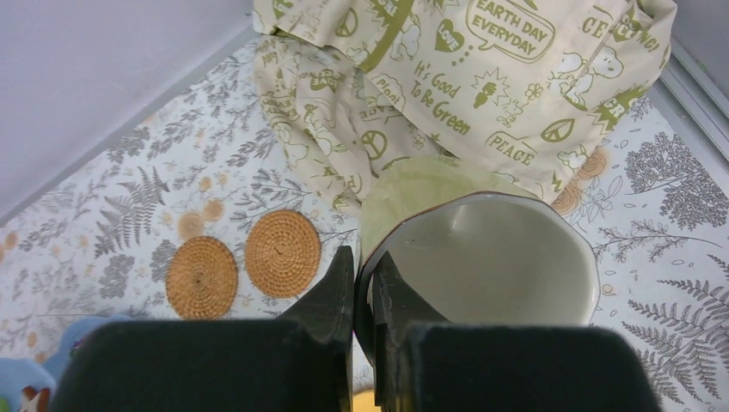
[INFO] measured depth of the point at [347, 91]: 39.4 cm
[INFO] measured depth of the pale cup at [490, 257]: 16.7 cm
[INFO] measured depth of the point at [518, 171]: 35.2 cm
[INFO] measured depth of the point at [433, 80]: 33.8 cm
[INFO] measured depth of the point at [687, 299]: 30.8 cm
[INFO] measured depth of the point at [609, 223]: 33.2 cm
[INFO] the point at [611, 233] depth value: 33.1 cm
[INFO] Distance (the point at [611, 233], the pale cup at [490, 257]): 23.1 cm
